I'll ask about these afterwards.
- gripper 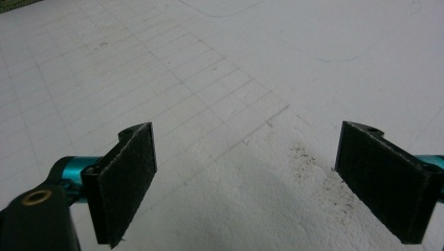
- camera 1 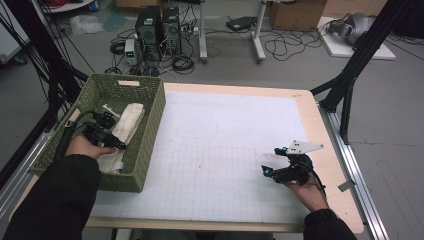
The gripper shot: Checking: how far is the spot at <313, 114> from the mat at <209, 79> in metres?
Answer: around 0.088 m
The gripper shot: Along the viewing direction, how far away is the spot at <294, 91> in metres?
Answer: around 0.181 m
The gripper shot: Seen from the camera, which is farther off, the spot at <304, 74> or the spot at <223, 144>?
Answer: the spot at <304, 74>
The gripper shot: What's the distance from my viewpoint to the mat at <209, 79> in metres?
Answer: around 0.195 m
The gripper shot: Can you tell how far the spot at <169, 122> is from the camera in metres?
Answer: around 0.169 m
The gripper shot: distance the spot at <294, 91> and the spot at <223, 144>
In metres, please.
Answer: around 0.074 m
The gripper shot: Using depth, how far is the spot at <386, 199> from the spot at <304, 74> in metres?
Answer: around 0.136 m
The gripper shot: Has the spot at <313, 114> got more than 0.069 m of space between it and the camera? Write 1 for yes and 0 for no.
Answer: 1
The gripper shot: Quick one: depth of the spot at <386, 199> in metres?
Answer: around 0.075 m
